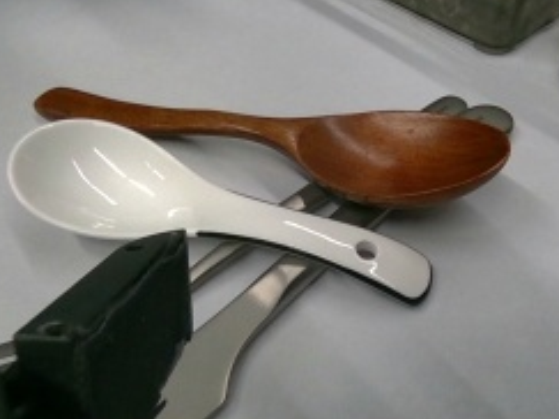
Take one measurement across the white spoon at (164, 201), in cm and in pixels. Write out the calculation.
Real size ≈ 13.5 cm
Edge pixels: (11, 150), (426, 289)
Apparent size = √((426 - 11)² + (289 - 150)²) = 438 px
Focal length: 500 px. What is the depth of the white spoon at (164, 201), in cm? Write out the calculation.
Distance = focal length × real size / apparent size = 500 × 13.5 / 438 = 15.4 cm
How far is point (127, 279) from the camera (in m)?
0.071
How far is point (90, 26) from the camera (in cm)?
24.8
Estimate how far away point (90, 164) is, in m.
0.163
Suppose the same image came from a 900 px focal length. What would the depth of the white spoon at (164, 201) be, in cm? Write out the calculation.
Distance = focal length × real size / apparent size = 900 × 13.5 / 438 = 27.7 cm
